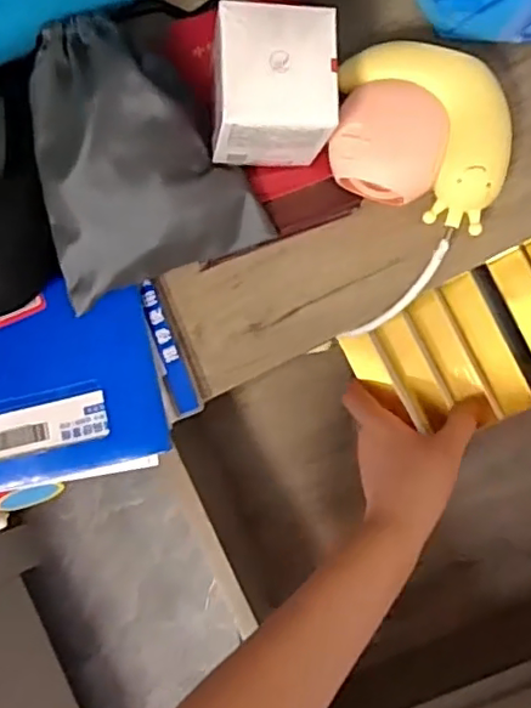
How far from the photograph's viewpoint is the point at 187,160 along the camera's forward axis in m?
0.435

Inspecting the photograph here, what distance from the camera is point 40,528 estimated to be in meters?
1.246

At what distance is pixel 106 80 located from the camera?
1.341 feet

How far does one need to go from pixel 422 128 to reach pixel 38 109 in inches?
9.33

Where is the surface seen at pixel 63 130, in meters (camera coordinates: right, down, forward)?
(-0.124, -0.137, 0.430)

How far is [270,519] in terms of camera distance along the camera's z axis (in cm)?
61.8

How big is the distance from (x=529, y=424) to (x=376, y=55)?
339 mm

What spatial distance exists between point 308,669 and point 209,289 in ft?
0.839

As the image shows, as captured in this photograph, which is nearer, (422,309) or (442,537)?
(422,309)

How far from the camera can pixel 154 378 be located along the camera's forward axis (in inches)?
18.80

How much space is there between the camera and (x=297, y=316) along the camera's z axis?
469 millimetres

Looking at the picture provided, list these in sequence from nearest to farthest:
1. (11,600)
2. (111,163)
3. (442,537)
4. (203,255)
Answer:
1. (111,163)
2. (203,255)
3. (442,537)
4. (11,600)

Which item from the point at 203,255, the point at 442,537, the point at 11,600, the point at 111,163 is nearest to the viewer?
the point at 111,163

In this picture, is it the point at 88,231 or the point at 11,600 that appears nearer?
the point at 88,231

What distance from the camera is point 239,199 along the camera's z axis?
1.470 feet

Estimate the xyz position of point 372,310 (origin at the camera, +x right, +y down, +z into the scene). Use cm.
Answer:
(7.2, -3.0, 46.1)

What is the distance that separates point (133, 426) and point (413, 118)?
268 millimetres

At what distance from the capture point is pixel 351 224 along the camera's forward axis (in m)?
0.465

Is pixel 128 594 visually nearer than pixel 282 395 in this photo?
No

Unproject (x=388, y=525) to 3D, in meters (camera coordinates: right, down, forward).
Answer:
(0.079, 0.110, 0.432)

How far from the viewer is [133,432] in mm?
469

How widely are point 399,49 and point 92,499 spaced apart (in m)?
1.030

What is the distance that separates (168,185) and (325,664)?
1.007 ft
